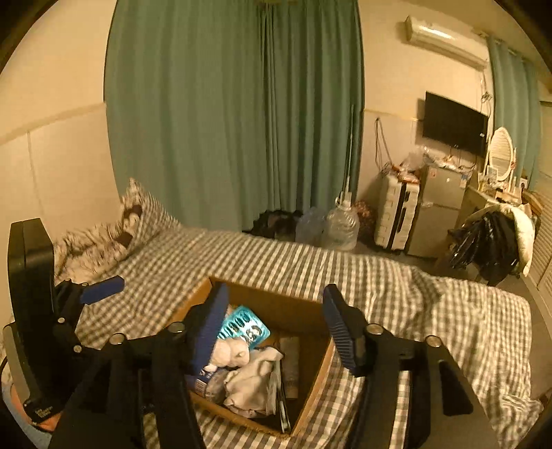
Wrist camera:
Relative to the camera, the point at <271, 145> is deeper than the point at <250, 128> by 0.3 meters.
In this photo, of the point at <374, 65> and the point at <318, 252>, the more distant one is the point at <374, 65>.
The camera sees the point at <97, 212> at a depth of 0.6 meters.
